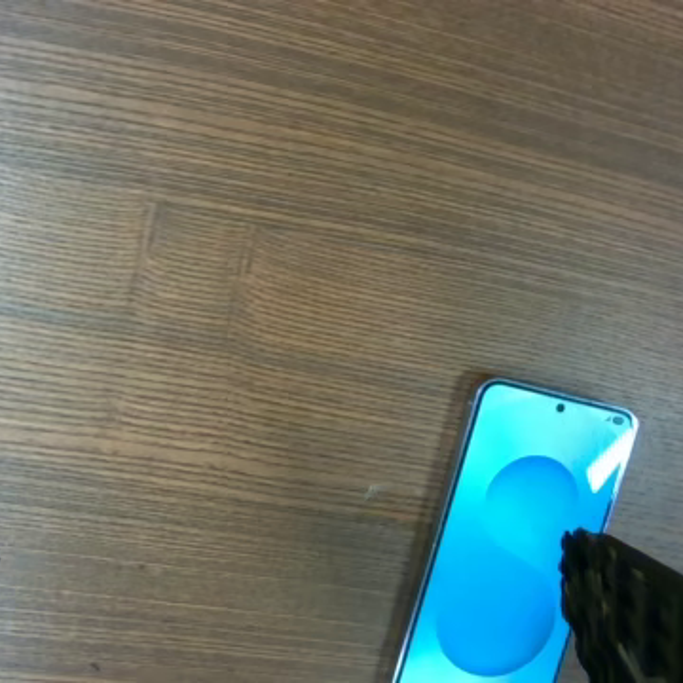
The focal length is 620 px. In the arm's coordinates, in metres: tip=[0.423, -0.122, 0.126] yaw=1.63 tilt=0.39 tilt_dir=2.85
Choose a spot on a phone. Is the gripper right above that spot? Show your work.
Phone: at (547, 446)
Spot straight below the gripper: (232, 400)
Gap right in the image: about 0.125 m
Gap up in the image: about -0.019 m
Image right, in the arm's axes = (cos(yaw), sin(yaw)) = (cos(1.63), sin(1.63)) = (-0.059, 0.998)
Image up, in the arm's axes = (-sin(yaw), cos(yaw)) = (-0.998, -0.059)
Move = gap right * image right + gap up * image up = 0.125 * (-0.059, 0.998) + (-0.019) * (-0.998, -0.059) = (0.012, 0.126) m
Goal = tip + move = (0.423, -0.122) + (0.012, 0.126) = (0.435, 0.004) m
Distance to move = sqrt(0.012^2 + 0.126^2) = 0.127 m
Lined up (within 0.02 m)? 0.127 >= 0.02, so no
